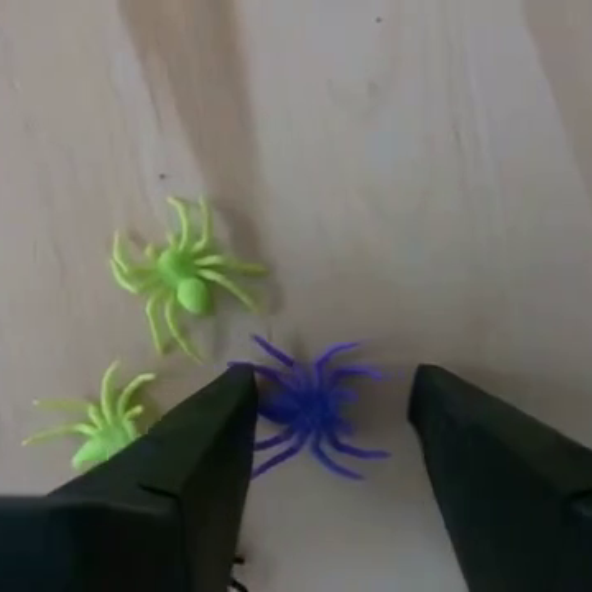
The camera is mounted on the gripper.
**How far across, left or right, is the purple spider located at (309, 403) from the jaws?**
0.7 centimetres left.

